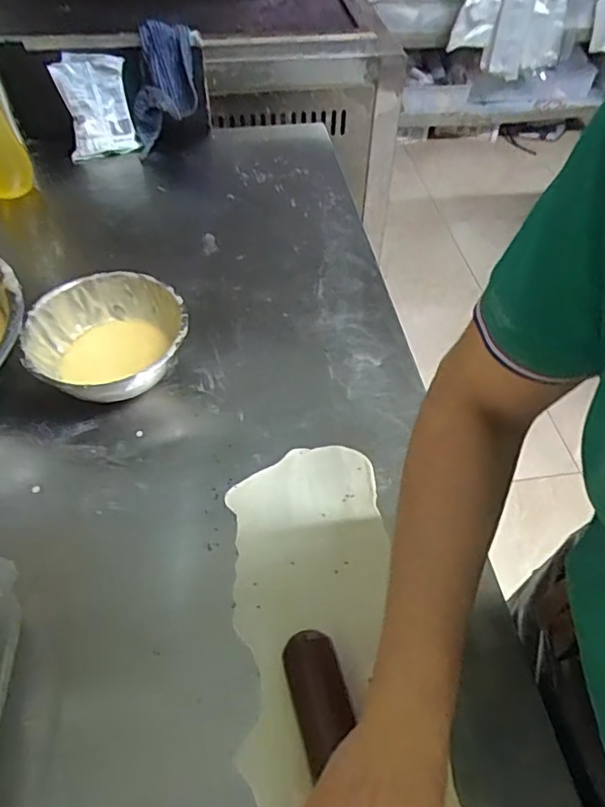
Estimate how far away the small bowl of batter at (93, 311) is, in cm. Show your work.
Endpoints: (20, 335), (186, 334)
True span ≈ 18.1 cm
Span in pixels = √((186 - 20)² + (335 - 334)²) = 166 px
Focal length ≈ 580 px
Depth = focal length · true span / span in pixels = 580 · 18.1 / 166 = 63.2 cm
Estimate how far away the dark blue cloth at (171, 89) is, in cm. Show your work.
Endpoints: (155, 19), (144, 158)
True span ≈ 22.0 cm
Span in pixels = √((155 - 144)² + (158 - 19)²) = 139 px
Depth = focal length · true span / span in pixels = 580 · 22.0 / 139 = 91.8 cm
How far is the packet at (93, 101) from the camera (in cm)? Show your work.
Endpoints: (83, 52), (102, 157)
True span ≈ 16.9 cm
Span in pixels = √((102 - 83)² + (157 - 52)²) = 107 px
Depth = focal length · true span / span in pixels = 580 · 16.9 / 107 = 91.6 cm
